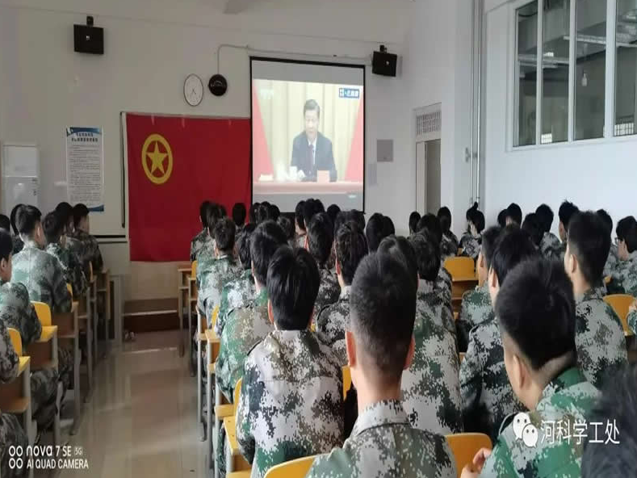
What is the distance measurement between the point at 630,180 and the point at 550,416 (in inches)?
169

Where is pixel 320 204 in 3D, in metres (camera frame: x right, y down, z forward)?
(0.02, -0.34, 5.51)

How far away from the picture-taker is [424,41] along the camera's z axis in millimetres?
7027

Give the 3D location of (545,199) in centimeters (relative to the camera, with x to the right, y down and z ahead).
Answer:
(234, -40, 569)

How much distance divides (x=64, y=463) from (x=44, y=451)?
14 centimetres

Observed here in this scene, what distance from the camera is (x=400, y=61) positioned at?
24.5 feet

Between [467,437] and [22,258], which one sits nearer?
[467,437]

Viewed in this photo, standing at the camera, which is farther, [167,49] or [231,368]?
[167,49]

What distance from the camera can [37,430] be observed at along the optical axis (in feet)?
10.4

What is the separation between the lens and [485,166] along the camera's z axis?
258 inches

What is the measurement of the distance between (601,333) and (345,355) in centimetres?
92

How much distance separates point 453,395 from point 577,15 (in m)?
4.92

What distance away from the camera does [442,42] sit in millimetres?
6656

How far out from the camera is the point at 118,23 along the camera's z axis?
6.12 m

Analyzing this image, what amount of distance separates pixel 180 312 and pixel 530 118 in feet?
13.9

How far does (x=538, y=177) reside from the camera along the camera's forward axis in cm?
576

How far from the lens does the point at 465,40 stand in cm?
642

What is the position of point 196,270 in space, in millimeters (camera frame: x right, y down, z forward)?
(-982, 257, 4439)

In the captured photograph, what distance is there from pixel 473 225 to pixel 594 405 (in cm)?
526

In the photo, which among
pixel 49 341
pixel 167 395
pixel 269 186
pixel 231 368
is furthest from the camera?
pixel 269 186

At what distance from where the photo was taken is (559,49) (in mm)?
5616

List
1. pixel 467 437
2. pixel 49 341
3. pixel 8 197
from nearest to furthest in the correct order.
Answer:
1. pixel 467 437
2. pixel 49 341
3. pixel 8 197

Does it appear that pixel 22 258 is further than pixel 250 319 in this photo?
Yes
